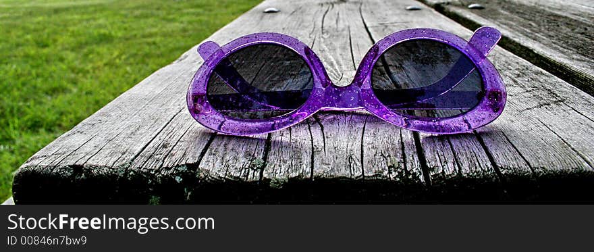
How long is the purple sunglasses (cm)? 13.4 cm
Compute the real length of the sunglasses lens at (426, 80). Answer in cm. 4.9 cm
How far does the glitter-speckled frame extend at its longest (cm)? 13.2 cm
